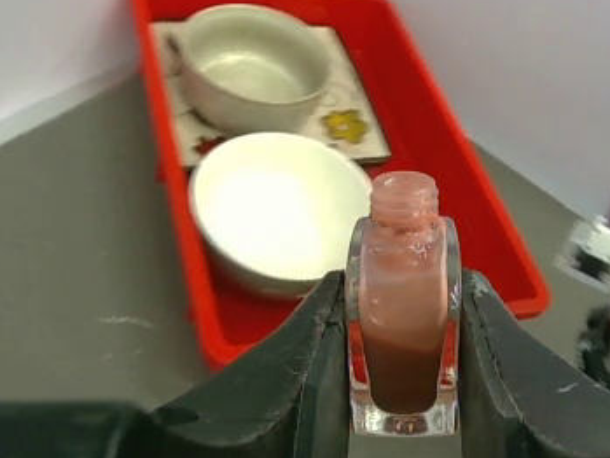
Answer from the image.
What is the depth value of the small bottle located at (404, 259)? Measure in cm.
11.8 cm
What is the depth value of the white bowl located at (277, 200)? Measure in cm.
60.3 cm
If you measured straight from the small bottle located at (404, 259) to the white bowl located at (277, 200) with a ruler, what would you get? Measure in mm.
497 mm
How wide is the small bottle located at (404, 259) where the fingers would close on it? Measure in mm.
19 mm
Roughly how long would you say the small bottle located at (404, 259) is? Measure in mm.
48 mm
